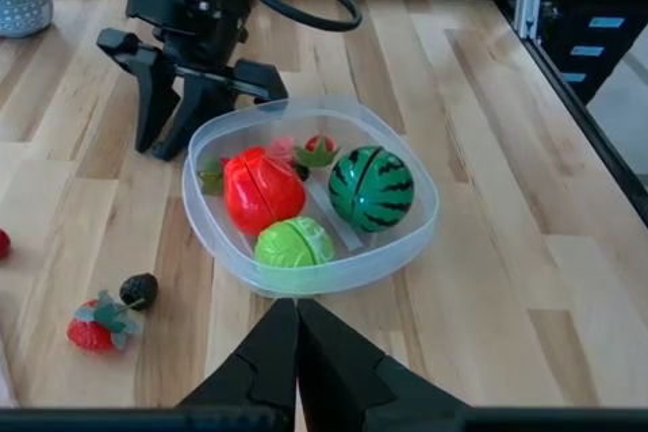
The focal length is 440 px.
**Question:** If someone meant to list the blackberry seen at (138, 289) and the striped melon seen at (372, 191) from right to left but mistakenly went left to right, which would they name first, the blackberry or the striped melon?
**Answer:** the blackberry

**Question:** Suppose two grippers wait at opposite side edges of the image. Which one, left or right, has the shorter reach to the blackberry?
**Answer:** left

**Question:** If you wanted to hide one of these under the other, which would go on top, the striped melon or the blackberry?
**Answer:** the striped melon

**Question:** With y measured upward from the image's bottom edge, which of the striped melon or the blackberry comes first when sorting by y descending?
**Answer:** the striped melon

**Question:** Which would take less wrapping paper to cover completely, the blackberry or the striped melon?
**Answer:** the blackberry

